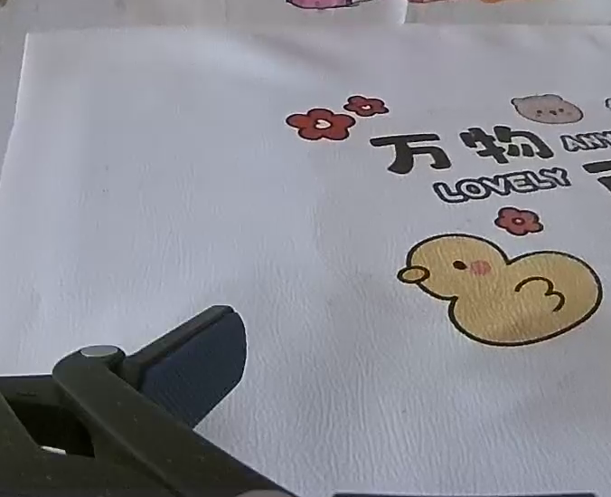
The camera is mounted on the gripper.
The actual distance between pixel (420,474) and pixel (510,467) is close to 2.5cm.
The actual distance between pixel (512,197) and pixel (159,433) is close to 22.9cm.
The actual distance between pixel (92,138) and pixel (234,399) is close to 16.3cm.
